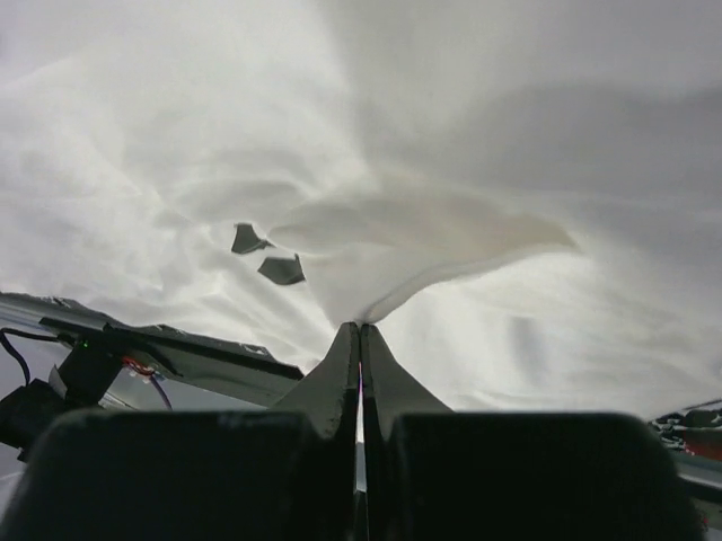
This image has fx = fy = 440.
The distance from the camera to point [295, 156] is 18 centimeters.
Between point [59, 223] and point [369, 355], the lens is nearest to point [369, 355].
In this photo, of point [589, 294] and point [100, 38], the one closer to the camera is point [100, 38].
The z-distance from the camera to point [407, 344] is 28 centimeters.
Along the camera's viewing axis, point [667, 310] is 18 centimeters out.
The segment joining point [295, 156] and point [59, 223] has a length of 23 centimeters.
